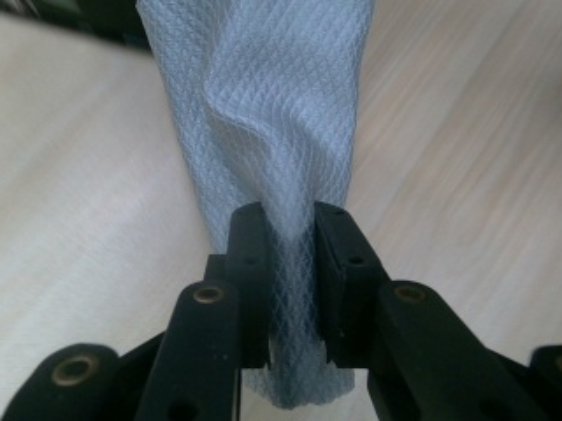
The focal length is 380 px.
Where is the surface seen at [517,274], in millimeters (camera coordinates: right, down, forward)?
(100, 27, 169)

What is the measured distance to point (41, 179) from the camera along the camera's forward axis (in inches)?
5.29

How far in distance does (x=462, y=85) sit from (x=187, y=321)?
0.177 metres

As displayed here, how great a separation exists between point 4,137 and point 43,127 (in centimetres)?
1.4

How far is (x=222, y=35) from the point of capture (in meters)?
0.092

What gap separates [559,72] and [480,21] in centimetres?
4.7

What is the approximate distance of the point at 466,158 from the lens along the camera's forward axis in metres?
0.176

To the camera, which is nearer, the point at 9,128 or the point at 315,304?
the point at 315,304

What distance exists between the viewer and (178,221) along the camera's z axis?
14.2 cm

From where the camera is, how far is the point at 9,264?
126 millimetres

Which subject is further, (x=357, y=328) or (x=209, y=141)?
(x=209, y=141)

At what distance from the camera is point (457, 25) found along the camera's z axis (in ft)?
0.630

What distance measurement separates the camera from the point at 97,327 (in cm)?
12.9

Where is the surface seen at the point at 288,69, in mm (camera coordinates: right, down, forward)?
(2, -36, 97)

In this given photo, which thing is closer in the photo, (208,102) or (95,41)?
(208,102)

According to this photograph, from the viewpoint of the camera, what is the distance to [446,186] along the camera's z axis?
0.171m

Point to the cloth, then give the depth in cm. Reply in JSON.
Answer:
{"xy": [274, 113], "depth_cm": 9.3}

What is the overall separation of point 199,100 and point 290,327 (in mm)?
61
